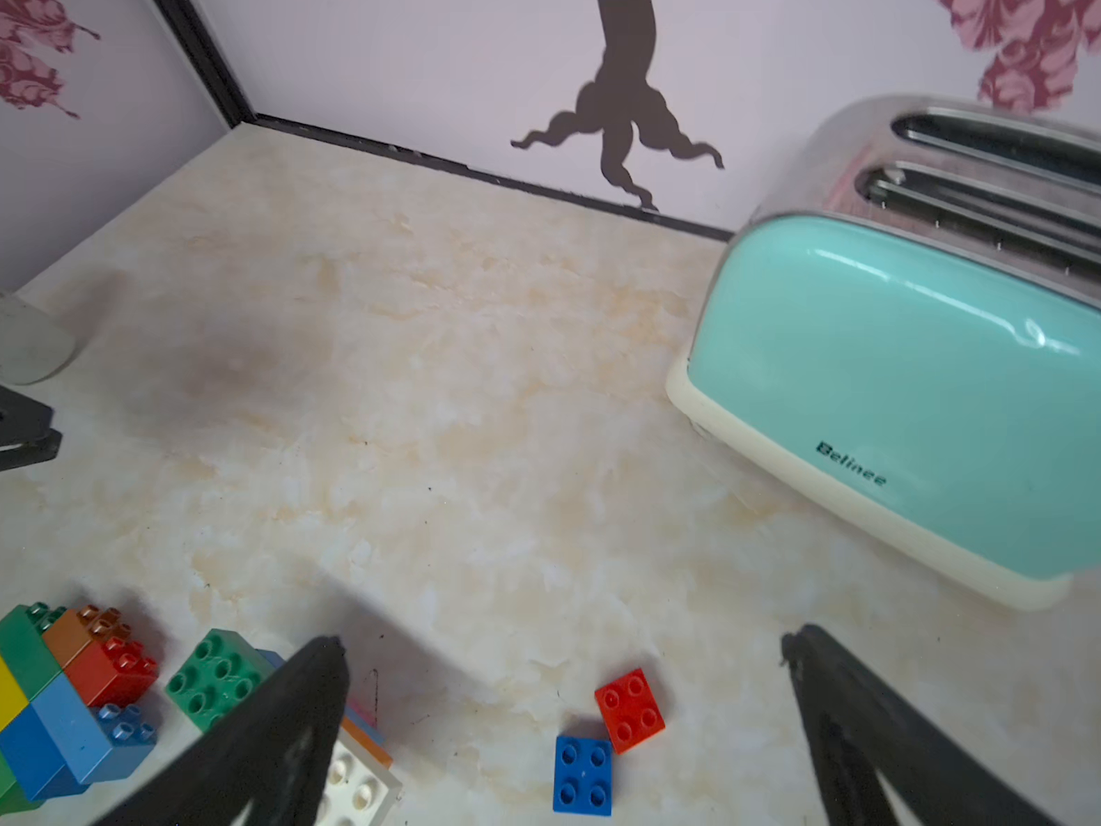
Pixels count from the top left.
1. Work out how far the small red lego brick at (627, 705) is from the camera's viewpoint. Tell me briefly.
286 mm.
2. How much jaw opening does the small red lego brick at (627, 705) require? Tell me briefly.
About 32 mm.
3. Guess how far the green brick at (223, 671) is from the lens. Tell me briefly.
It's roughly 250 mm from the lens.
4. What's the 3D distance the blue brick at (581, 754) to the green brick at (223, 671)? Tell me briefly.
Around 201 mm, point to point.
